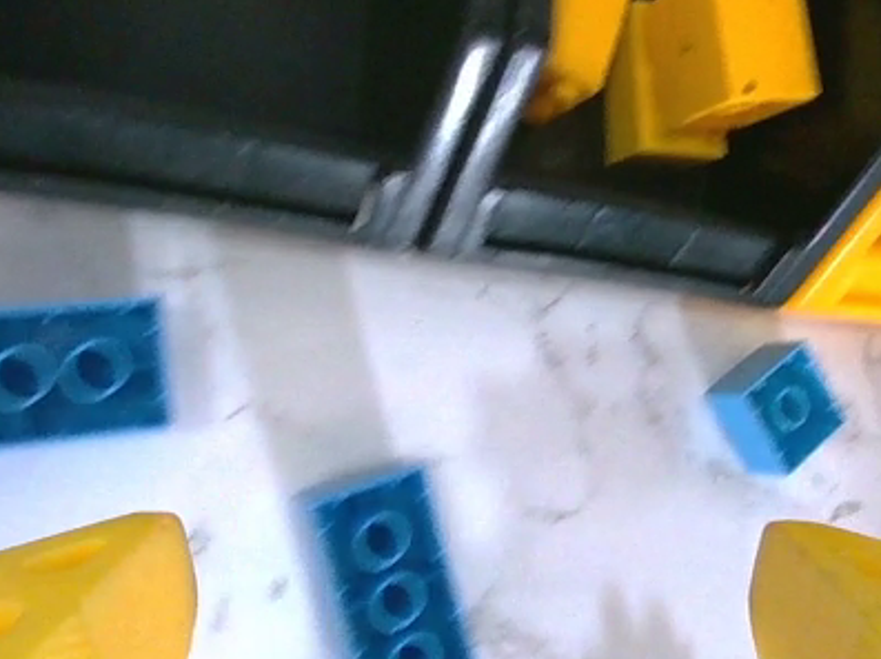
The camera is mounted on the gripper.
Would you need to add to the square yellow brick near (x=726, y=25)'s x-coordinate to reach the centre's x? no
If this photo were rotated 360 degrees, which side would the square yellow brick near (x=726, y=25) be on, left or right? right
